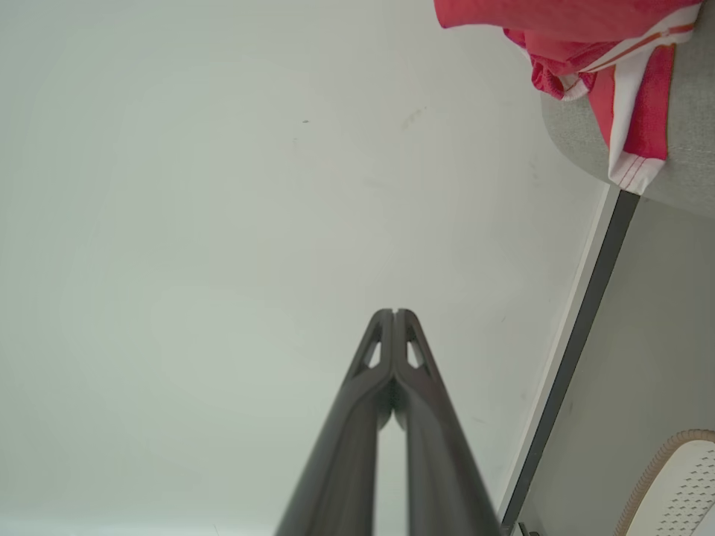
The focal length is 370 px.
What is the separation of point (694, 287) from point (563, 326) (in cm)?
25.4

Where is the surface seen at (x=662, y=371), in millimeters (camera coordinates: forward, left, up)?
(522, -496, -168)

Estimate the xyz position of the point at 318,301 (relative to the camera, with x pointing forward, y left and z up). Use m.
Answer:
(0.707, 0.076, -0.064)

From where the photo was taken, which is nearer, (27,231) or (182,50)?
(182,50)

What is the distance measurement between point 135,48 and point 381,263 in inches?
19.07

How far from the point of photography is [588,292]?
0.67 metres

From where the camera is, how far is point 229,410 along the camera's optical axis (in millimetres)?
815

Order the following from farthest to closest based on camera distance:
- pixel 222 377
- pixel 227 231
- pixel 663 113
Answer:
pixel 222 377
pixel 227 231
pixel 663 113

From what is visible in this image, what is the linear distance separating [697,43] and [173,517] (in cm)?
129.4

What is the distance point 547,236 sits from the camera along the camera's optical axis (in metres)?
0.64

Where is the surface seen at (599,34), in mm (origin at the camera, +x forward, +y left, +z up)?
(153, -106, 104)

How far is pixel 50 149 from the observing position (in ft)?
2.03

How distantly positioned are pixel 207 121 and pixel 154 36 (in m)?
0.13

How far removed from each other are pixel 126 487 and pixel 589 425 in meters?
1.11

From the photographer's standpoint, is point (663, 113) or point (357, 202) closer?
point (663, 113)

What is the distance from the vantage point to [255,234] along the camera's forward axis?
66.3 centimetres

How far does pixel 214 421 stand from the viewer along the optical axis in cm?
82.7

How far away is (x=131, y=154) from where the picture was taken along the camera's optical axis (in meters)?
0.62

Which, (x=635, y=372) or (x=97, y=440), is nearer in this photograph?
(x=635, y=372)

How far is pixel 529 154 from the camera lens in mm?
591

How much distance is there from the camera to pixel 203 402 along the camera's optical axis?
0.81 m

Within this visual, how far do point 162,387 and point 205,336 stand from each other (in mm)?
168

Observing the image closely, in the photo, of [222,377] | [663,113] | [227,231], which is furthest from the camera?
[222,377]
